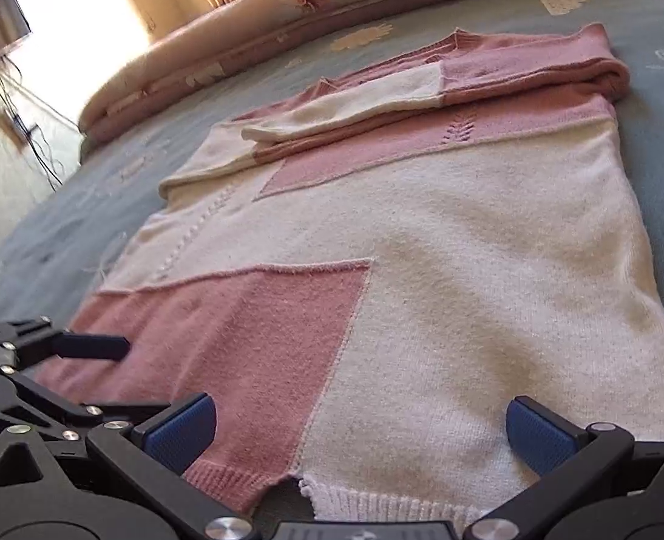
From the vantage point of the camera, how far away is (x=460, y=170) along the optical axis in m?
0.27

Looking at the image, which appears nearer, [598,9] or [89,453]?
[89,453]

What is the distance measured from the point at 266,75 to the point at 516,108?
661 mm

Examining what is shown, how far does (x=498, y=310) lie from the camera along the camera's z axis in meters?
0.17

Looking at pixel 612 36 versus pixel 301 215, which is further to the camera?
pixel 612 36

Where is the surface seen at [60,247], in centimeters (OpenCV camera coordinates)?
(-42.1, -4.0, 61.4)

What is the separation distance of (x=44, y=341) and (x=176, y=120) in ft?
2.49

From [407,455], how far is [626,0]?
0.65 metres

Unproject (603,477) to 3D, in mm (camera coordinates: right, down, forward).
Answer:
(48, 37, 65)

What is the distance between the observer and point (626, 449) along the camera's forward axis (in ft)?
0.23

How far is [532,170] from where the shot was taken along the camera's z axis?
9.23 inches

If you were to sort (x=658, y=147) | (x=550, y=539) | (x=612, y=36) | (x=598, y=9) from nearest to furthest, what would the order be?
(x=550, y=539)
(x=658, y=147)
(x=612, y=36)
(x=598, y=9)

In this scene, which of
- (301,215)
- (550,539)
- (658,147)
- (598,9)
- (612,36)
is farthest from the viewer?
(598,9)

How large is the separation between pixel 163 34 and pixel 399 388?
2907mm

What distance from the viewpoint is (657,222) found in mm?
174

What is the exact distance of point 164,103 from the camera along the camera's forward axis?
1.19 metres

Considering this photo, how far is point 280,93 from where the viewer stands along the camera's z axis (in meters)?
0.65

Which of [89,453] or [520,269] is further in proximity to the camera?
[520,269]

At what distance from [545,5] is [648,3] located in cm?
15.5

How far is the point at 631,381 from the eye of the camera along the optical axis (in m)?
0.12

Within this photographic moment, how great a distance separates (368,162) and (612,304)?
0.21m

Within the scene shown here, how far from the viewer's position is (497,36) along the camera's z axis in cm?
43.0

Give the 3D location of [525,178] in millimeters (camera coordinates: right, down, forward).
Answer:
(107, -52, 233)
